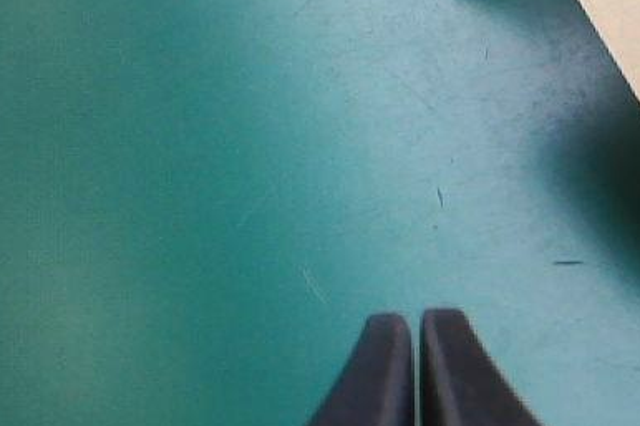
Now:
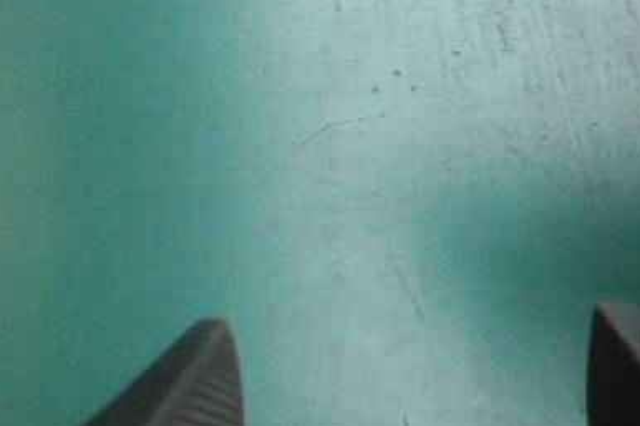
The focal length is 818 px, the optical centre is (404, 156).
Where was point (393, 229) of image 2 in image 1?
[393, 54]
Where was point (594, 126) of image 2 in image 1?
out of view
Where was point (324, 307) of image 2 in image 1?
[344, 128]
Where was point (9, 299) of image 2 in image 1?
[73, 194]
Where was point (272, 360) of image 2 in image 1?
[308, 178]
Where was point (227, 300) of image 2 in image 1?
[258, 145]
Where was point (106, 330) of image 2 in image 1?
[160, 194]
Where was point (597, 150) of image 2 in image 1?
out of view
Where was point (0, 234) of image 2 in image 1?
[56, 151]
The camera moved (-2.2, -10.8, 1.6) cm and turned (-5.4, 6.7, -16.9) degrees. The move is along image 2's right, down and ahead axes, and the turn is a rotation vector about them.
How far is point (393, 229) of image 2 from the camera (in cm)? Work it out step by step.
Same point in image 1: (393, 54)
Lens distortion: small
Corrected for the turn = (393, 54) rotated by (5.4, -6.7, 16.9) degrees = (340, -38)
Disparity in y = -38 - 229 = -267 px
Pixels from centre = -38 - 156 = -194 px
Depth = (focal length * move down - pixels from centre * move ahead) / disparity = (818 * (-10.8) - (-194) * 1.6) / (-267) = (-8834.4 - (-310.4)) / (-267) = -8524 / (-267) = 31.9 cm
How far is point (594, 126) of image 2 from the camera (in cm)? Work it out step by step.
Same point in image 1: out of view, so can't triangulate
Depth by eye ~ 35.7 cm
